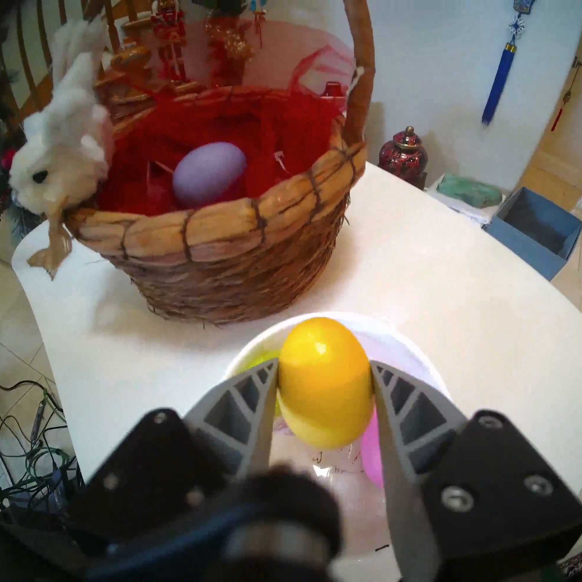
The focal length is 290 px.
If I'm looking into the lens and want the lilac egg seen at (x=211, y=168) moved next to the yellow egg seen at (x=325, y=394), do I move it to my left or right?
left
A gripper starting at the camera moves straight at a fixed speed. Which of the yellow egg seen at (x=325, y=394) or the lilac egg seen at (x=211, y=168) takes less time to reach?
the yellow egg
The arm must reach the lilac egg seen at (x=211, y=168), starting from the yellow egg seen at (x=325, y=394); which direction across the image is that, right or left?
left
